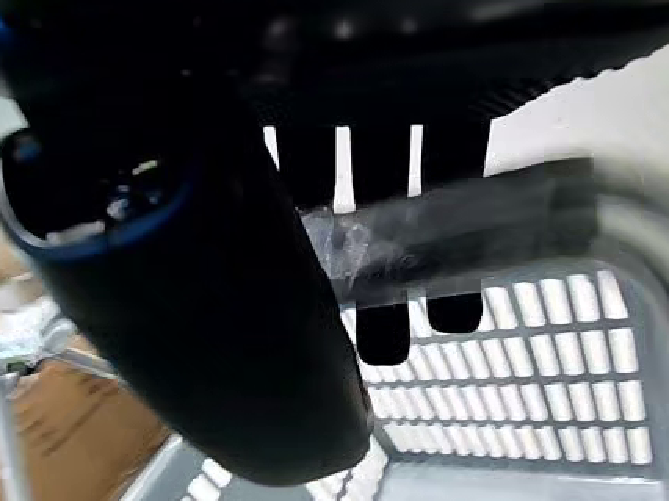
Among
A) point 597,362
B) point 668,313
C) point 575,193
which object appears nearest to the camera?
point 575,193

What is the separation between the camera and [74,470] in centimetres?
116.0

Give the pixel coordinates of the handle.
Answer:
(500, 224)

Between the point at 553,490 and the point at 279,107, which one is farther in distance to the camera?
the point at 553,490

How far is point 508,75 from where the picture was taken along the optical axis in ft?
0.220

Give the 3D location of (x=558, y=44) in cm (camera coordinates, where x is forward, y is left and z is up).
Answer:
(6.1, -2.9, 2.6)

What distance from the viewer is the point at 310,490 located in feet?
1.047

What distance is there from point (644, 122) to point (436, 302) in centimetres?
56.3

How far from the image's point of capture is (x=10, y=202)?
2.23 inches

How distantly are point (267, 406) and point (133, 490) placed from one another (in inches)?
8.90

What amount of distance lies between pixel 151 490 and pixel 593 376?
269 millimetres

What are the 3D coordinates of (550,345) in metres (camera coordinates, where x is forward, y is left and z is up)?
(0.294, -0.137, -0.060)

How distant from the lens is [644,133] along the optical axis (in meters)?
0.548

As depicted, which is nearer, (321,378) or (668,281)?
(321,378)

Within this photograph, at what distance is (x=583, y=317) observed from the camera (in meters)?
0.279

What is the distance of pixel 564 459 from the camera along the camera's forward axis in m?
0.331

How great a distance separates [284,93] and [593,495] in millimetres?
363

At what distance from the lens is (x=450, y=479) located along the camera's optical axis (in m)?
0.378
